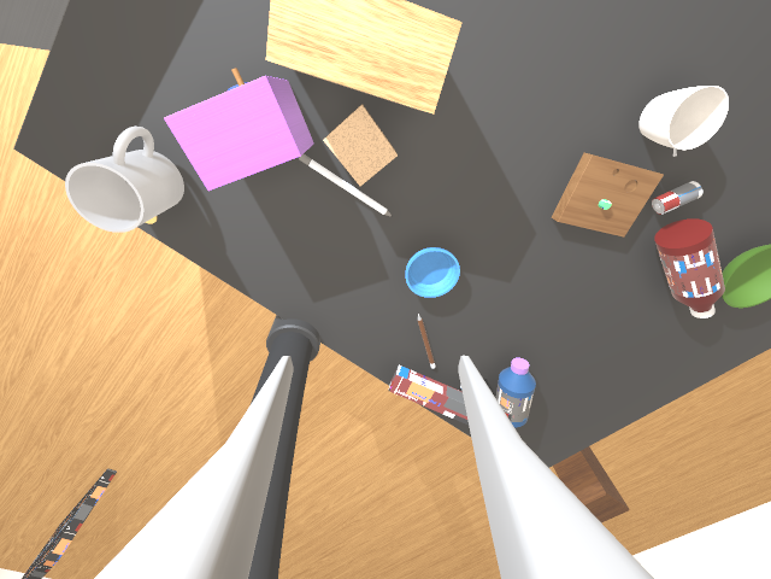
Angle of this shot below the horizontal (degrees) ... 59°
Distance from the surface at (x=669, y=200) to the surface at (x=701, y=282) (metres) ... 0.14 m
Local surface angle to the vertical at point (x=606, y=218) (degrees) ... 90°
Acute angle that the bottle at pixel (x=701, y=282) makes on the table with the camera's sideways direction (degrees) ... 53°
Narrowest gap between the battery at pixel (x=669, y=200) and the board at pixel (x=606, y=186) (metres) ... 0.02 m
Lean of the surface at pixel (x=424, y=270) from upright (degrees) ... 90°
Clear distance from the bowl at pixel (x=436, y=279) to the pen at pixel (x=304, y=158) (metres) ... 0.06 m
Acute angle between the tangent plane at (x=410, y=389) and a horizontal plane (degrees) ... 16°
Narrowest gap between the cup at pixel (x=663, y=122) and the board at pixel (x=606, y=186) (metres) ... 0.03 m
